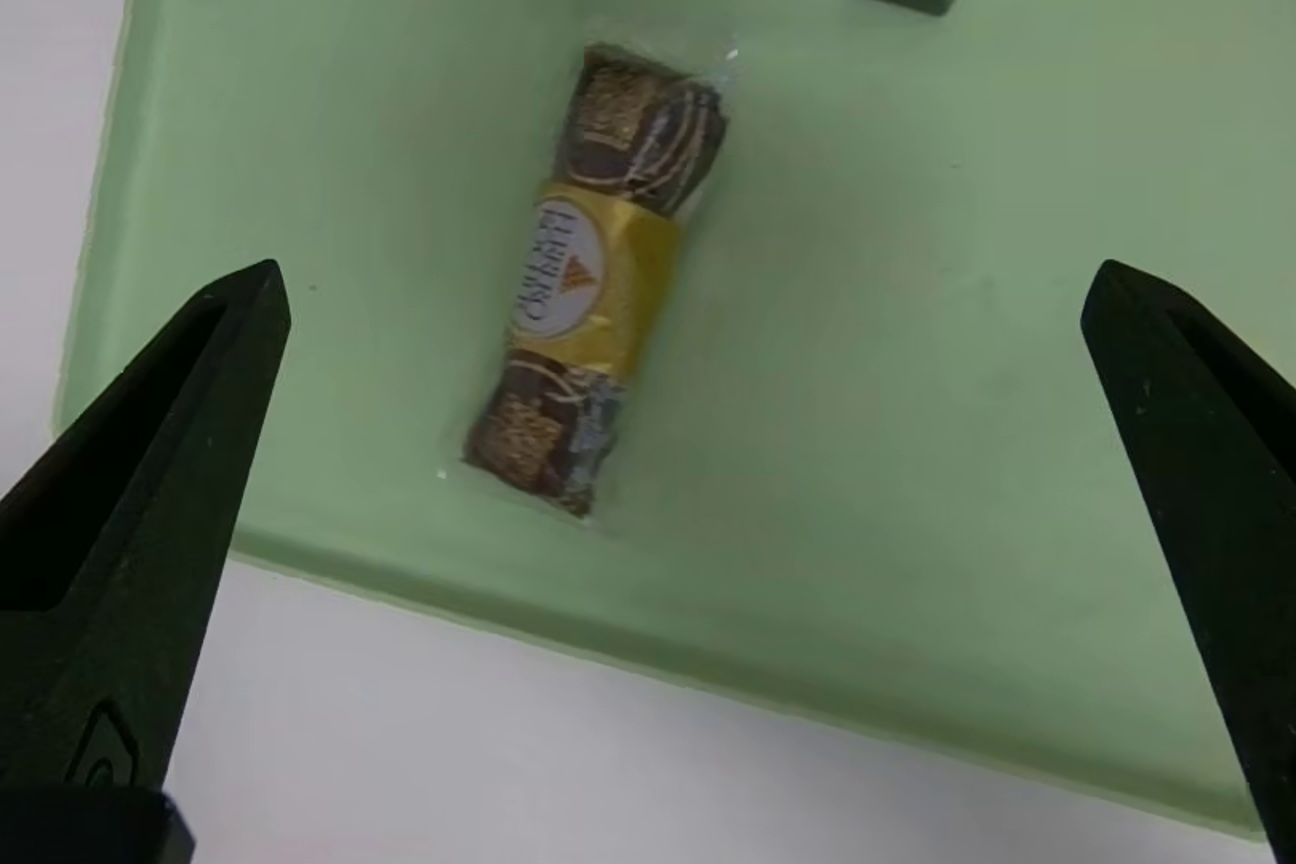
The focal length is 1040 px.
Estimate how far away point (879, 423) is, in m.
0.271
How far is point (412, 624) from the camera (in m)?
0.309
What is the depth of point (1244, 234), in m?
0.248
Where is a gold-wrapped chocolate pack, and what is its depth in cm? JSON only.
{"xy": [644, 128], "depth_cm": 26.1}
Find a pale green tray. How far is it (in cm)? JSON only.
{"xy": [1228, 92], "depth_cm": 25.1}
